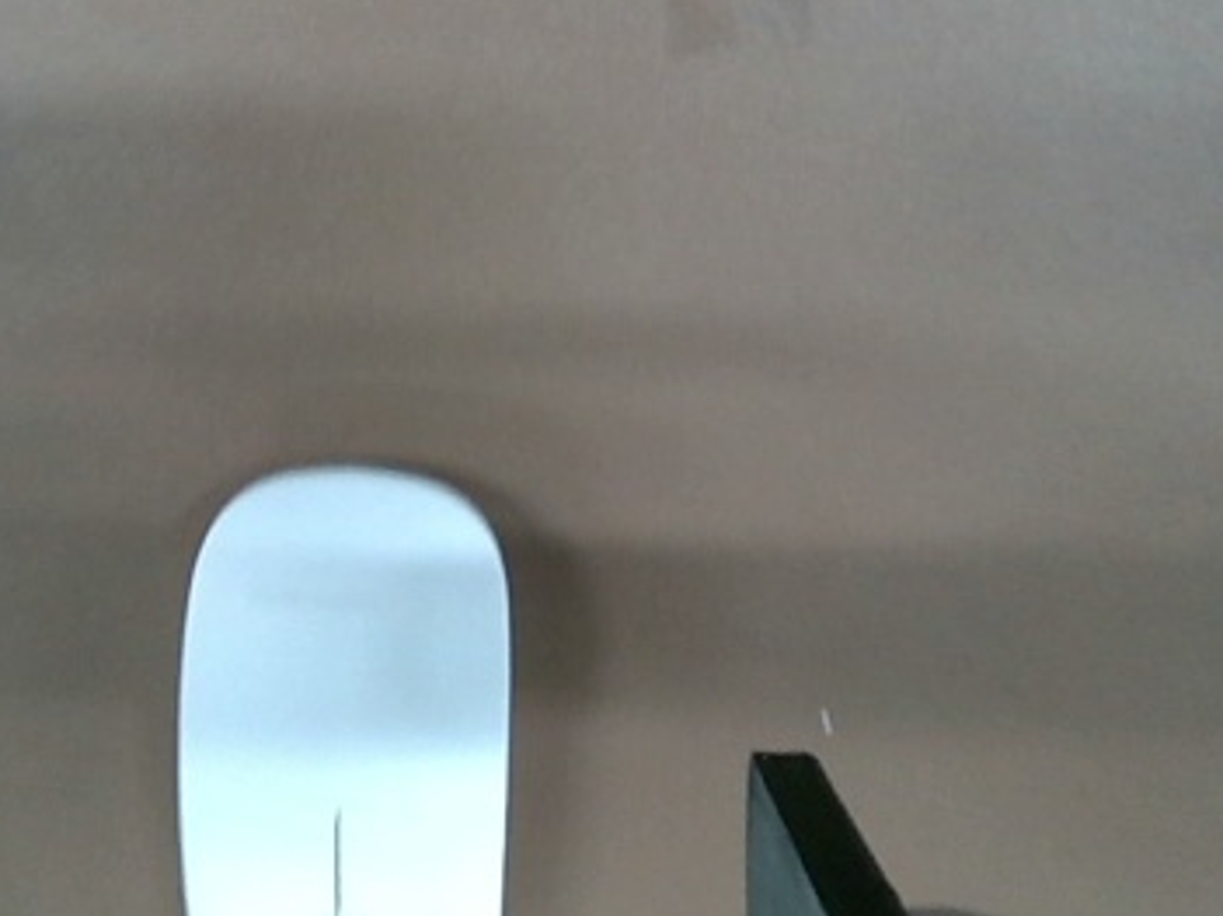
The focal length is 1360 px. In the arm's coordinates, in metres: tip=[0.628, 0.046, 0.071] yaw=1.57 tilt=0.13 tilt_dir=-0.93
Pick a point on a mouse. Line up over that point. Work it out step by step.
Mouse: pixel (346, 639)
Where the gripper would land: (428, 550)
Gap right in the image ≈ -0.015 m
Gap up in the image ≈ -0.016 m
Image right, in the arm's axes = (cos(yaw), sin(yaw)) = (cos(1.57), sin(1.57)) = (0.001, 1.000)
Image up, in the arm's axes = (-sin(yaw), cos(yaw)) = (-1.000, 0.001)
Move = gap right * image right + gap up * image up = -0.015 * (0.001, 1.000) + (-0.016) * (-1.000, 0.001) = (0.016, -0.015) m
New position = tip + move = (0.628, 0.046) + (0.016, -0.015) = (0.644, 0.031) m
Distance to move = sqrt(0.016^2 + (-0.015)^2) = 0.022 m
Lined up to begin with (within 0.02 m)? 0.022 >= 0.02, so no
